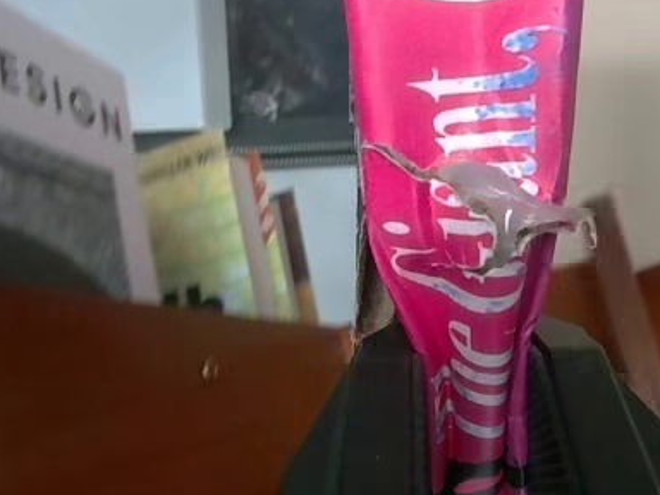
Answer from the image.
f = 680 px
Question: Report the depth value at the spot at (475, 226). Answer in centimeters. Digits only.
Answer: 7.4

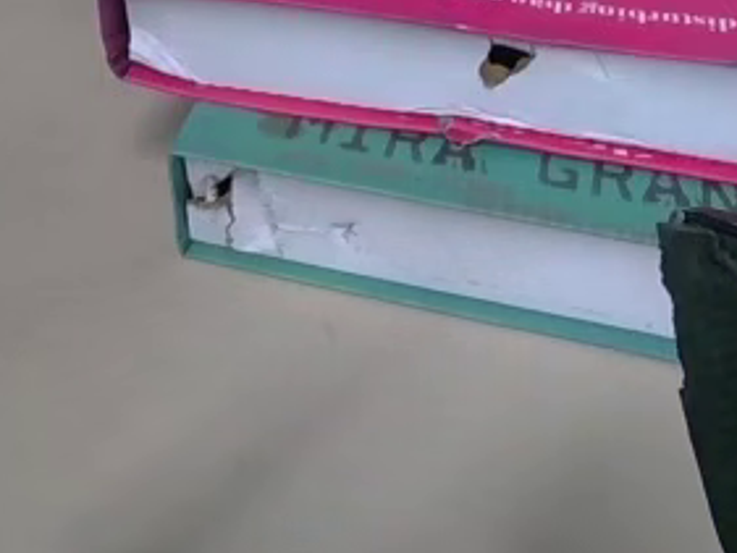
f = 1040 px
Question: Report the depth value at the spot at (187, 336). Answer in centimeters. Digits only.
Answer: 22.8

